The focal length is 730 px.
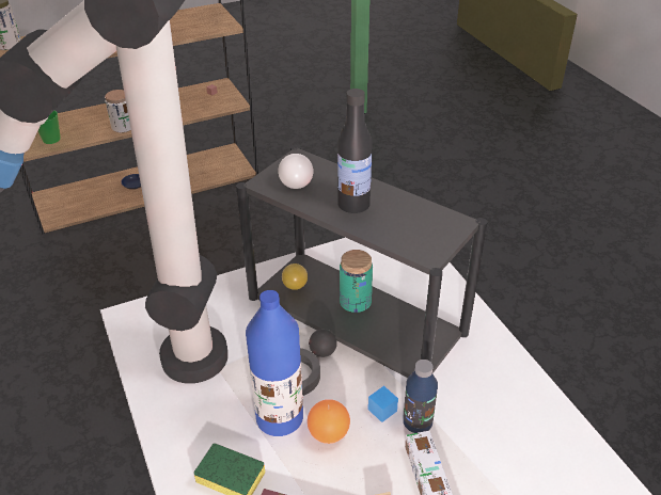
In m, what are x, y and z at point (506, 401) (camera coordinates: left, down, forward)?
(-0.336, 0.295, 1.376)

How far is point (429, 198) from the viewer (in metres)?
2.877

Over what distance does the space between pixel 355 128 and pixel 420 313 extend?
1.582 ft

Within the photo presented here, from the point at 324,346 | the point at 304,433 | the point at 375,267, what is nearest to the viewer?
the point at 304,433

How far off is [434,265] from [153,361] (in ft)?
2.010

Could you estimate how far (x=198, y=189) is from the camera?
291.5cm

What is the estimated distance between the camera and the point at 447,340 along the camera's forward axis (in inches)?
58.19

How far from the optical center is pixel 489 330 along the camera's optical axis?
59.74 inches

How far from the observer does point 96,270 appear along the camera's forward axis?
2572 millimetres

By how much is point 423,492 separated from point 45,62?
2.903 feet

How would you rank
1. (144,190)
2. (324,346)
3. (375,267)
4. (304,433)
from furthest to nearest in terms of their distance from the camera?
(375,267), (324,346), (304,433), (144,190)

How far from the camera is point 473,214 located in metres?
2.796

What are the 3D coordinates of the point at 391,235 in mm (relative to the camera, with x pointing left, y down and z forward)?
(-108, -22, 1287)

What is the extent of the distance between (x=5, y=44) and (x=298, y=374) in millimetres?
1801

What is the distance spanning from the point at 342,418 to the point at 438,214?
0.406 m

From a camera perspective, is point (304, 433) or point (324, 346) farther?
point (324, 346)

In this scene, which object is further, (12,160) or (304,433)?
(304,433)

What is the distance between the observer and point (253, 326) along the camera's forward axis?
1.180 metres

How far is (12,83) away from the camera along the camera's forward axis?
105.4 cm

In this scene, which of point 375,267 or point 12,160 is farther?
point 375,267

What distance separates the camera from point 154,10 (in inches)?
36.79

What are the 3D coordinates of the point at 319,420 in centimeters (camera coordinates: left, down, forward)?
(1.8, 30.3, 127.1)

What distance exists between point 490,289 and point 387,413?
1235 mm
